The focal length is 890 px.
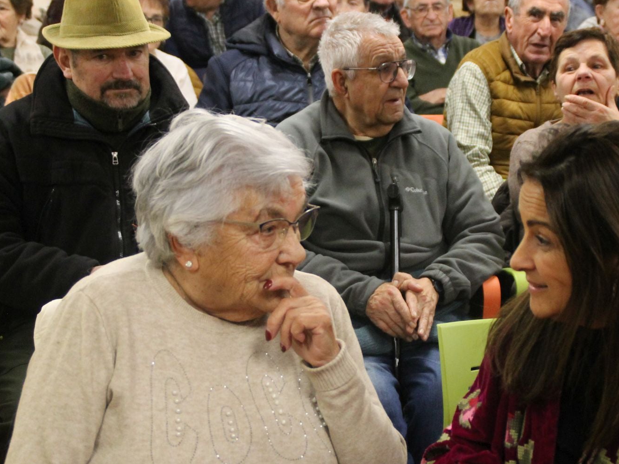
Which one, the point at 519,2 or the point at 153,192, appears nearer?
the point at 153,192

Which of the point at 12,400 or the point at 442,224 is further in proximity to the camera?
the point at 442,224

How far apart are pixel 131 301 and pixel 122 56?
1238 mm

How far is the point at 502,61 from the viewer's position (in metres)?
3.77

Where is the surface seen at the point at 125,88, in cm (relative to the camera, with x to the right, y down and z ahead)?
(-53, -41, 263)

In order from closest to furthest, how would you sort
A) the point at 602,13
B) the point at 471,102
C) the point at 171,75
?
the point at 171,75 < the point at 471,102 < the point at 602,13

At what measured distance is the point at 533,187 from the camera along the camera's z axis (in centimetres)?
143

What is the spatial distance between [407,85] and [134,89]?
0.84m

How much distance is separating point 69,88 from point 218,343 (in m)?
1.34

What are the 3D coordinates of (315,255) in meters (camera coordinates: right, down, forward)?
(0.02, 0.07, 2.67)

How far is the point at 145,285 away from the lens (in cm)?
163

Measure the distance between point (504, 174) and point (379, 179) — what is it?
3.69 ft

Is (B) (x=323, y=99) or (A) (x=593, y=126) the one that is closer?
(A) (x=593, y=126)

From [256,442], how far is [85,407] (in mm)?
294

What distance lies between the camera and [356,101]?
283 centimetres

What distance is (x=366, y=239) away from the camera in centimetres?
273

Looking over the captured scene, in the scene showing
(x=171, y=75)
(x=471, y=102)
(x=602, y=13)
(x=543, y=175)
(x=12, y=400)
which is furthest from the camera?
(x=602, y=13)

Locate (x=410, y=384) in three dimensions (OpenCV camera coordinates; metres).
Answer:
(0.28, 0.43, 2.48)

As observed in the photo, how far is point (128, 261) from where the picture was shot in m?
1.72

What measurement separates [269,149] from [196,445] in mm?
530

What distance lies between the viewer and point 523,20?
12.3 ft

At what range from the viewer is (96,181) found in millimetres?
2587

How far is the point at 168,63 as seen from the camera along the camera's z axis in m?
4.15
